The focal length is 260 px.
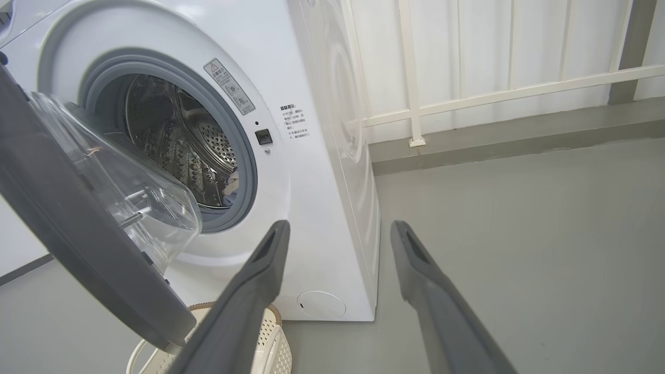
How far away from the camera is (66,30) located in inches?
13.17

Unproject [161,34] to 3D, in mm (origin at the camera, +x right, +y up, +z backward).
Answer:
(-218, 195, -323)

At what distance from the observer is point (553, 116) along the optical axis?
1027mm

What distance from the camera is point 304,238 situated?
44.4 centimetres

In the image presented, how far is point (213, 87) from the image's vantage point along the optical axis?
350 millimetres

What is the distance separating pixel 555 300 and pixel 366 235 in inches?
15.18

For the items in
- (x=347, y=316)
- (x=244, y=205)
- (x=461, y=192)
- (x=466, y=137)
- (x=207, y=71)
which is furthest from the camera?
(x=466, y=137)

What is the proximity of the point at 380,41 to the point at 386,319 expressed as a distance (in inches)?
36.53

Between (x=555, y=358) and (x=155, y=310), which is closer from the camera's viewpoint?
(x=155, y=310)

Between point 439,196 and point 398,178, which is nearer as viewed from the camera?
point 439,196

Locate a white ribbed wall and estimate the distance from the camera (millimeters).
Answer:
(493, 52), 942 millimeters

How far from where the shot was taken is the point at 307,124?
0.337m

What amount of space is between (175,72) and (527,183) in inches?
38.65

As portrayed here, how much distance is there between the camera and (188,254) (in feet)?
1.765

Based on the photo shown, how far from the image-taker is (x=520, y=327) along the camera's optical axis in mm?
453

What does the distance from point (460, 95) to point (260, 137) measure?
0.958m

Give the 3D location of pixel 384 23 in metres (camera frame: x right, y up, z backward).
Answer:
(0.198, 0.592, -0.925)

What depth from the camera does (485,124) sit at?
111.8 cm
